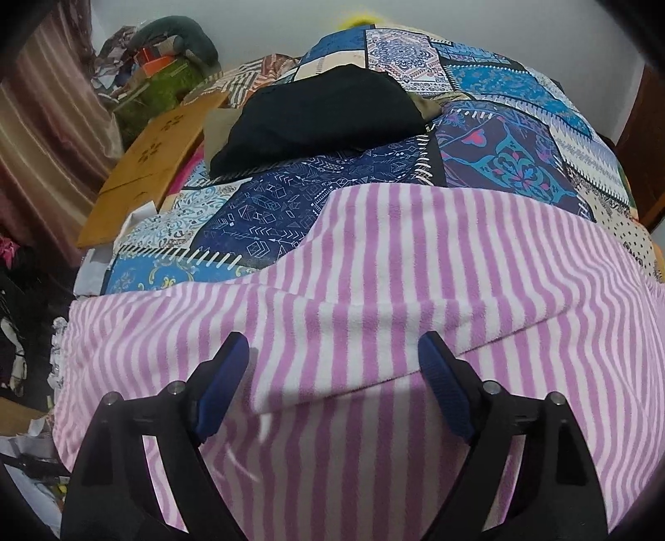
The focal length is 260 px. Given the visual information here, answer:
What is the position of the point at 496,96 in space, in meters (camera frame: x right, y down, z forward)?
(0.233, -0.245, 0.247)

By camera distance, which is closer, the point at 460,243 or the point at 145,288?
the point at 460,243

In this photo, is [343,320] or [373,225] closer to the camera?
[343,320]

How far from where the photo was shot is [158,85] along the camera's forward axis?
83.2cm

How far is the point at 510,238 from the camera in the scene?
12.3cm

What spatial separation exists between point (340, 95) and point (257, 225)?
20.6cm

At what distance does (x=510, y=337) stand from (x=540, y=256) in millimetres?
56

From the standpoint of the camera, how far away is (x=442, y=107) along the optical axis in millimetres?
249

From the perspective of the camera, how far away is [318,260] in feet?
0.493

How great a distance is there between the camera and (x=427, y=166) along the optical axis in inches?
7.26

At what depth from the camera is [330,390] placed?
10.5 cm

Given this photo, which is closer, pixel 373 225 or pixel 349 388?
pixel 349 388

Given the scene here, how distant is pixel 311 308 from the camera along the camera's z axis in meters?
0.127

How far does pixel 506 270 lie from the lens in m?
0.114

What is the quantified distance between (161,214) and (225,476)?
0.957 ft

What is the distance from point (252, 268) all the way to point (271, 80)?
32.25 inches

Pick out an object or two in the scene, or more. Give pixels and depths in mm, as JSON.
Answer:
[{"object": "black folded cloth", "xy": [320, 121], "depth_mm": 253}, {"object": "towel", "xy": [374, 258], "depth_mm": 137}, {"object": "blue patchwork bedcover", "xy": [478, 167], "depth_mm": 189}]

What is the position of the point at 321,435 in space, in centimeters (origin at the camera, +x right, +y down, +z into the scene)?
(-0.5, 7.3, 9.5)
